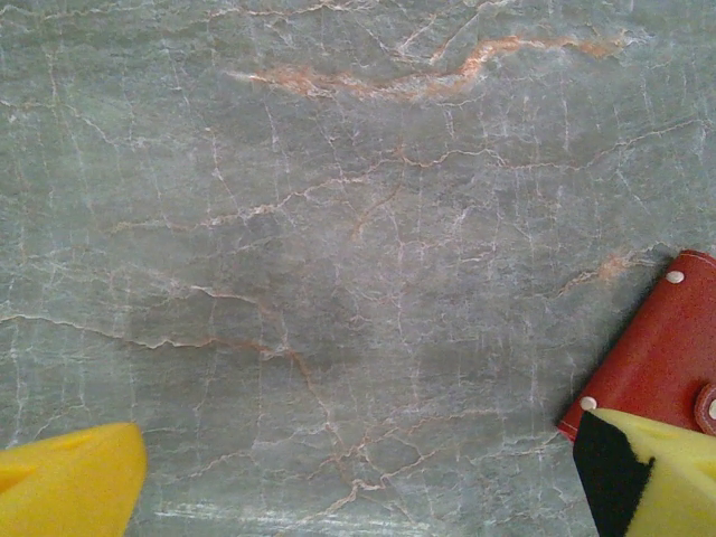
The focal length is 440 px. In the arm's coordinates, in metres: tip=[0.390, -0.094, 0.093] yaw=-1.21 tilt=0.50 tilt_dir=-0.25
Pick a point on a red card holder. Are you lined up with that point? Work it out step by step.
Red card holder: at (657, 375)
Spot straight below the gripper: (297, 351)
Error right in the picture: about 0.158 m
Error up in the picture: about -0.019 m
Picture right, in the arm's axes = (cos(yaw), sin(yaw)) = (cos(-1.21), sin(-1.21)) = (0.353, -0.936)
Picture up, in the arm's axes = (-sin(yaw), cos(yaw)) = (0.936, 0.353)
Move = error right * picture right + error up * picture up = 0.158 * (0.353, -0.936) + (-0.019) * (0.936, 0.353) = (0.038, -0.155) m
Goal = tip + move = (0.390, -0.094) + (0.038, -0.155) = (0.428, -0.249) m
Distance to move = sqrt(0.038^2 + (-0.155)^2) = 0.160 m
Lined up (within 0.02 m)? 0.160 >= 0.02, so no
